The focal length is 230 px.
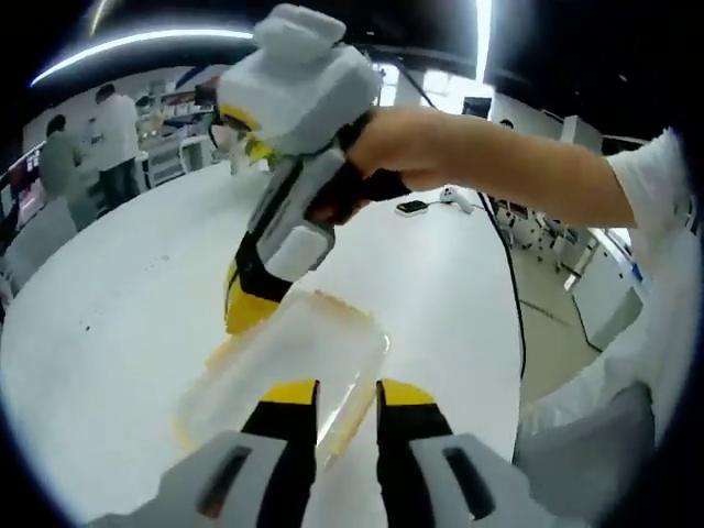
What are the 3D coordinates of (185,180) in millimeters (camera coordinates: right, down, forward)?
(-629, -355, 680)

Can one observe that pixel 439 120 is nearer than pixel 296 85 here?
No

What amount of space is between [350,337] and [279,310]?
9.5 centimetres

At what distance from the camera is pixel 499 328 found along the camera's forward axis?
29.2cm

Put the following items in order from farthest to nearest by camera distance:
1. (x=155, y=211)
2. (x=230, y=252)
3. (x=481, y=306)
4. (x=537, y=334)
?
(x=537, y=334), (x=155, y=211), (x=230, y=252), (x=481, y=306)

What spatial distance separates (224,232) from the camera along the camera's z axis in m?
0.410

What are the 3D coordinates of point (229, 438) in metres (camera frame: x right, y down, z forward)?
(-0.037, 0.051, 0.051)

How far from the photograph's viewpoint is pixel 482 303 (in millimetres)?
332

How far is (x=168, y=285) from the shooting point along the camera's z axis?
0.284 meters

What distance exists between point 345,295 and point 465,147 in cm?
24.5

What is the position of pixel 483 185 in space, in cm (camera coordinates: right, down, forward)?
(8.7, -5.6, 12.3)

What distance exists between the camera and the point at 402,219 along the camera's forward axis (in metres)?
0.533

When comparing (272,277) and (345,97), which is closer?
(345,97)

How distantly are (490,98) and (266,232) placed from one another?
2.553 m

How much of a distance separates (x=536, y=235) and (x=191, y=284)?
333.7 centimetres

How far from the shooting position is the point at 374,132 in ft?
0.327

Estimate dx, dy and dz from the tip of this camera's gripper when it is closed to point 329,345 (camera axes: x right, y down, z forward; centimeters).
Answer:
(-1.9, 3.2, 12.8)

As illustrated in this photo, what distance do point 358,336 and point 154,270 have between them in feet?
1.196

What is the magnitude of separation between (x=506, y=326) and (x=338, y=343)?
262mm

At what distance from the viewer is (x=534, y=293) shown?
5.664ft

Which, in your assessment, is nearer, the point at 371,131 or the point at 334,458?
the point at 371,131

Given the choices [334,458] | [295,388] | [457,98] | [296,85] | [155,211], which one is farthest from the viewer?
[457,98]

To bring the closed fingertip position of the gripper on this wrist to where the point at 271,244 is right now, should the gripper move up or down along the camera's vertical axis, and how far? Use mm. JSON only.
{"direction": "up", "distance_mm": 64}

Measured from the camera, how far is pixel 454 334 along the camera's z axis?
0.279 m

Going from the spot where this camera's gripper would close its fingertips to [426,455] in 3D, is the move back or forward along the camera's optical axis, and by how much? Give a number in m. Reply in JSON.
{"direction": "back", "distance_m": 0.072}

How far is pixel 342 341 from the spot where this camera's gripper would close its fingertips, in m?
0.138

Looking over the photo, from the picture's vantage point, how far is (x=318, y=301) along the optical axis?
0.302m
